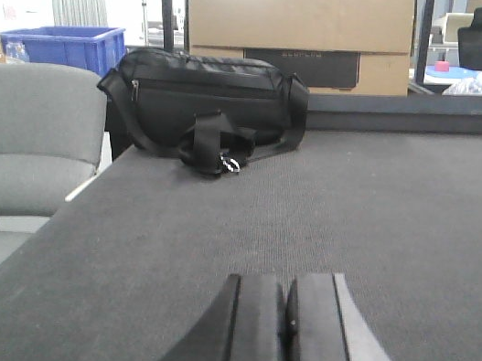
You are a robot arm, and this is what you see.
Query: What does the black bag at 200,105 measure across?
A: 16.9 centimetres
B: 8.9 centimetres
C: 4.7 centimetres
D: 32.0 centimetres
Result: D
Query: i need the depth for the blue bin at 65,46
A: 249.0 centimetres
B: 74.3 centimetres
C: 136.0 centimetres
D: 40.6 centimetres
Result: C
